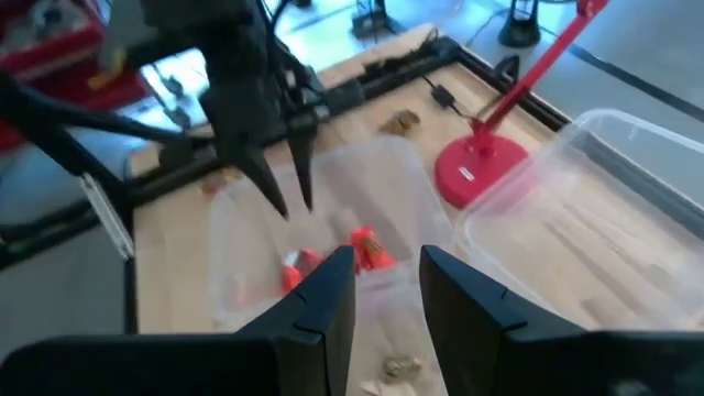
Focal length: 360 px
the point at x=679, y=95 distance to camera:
175 cm
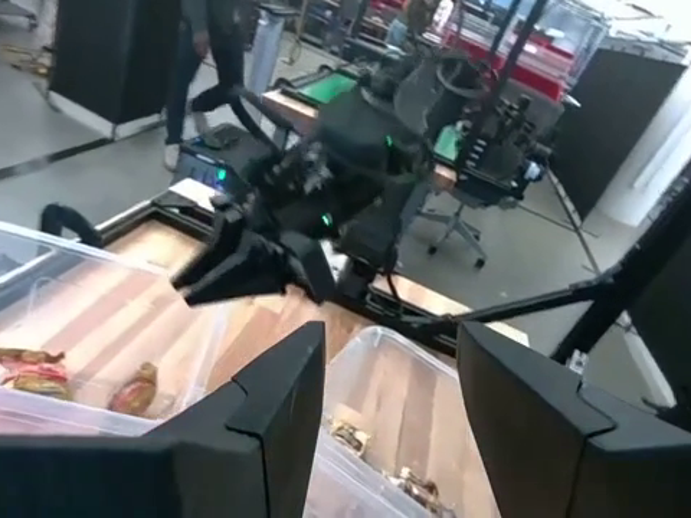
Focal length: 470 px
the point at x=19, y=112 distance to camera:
294 cm
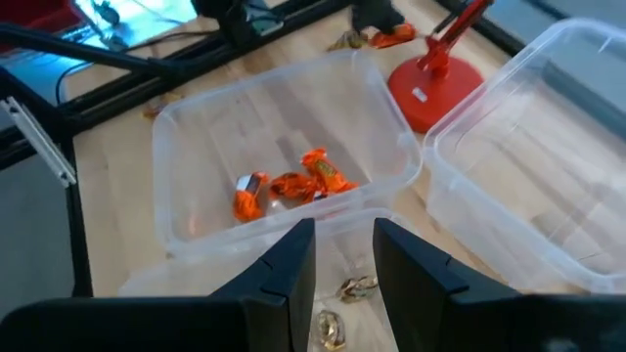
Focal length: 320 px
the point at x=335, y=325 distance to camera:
36 cm
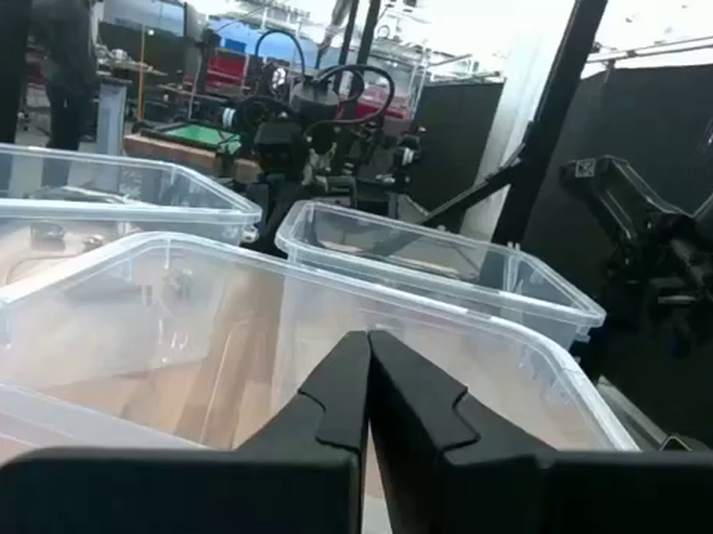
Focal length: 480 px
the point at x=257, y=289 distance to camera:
33 cm
